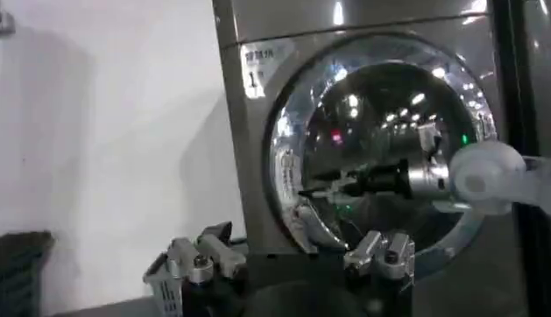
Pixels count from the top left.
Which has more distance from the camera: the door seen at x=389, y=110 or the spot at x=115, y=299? spot at x=115, y=299
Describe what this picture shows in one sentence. A robot arm with a gripper reaches toward the round glass door of a dark grey front-loading washing machine beside a white wall, with another gripper's jaws visible at the bottom edge.
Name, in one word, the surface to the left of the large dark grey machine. Wall
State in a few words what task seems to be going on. Opening or closing a washing machine door
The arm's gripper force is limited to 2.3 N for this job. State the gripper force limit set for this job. The gripper force limit is 2.3 N.
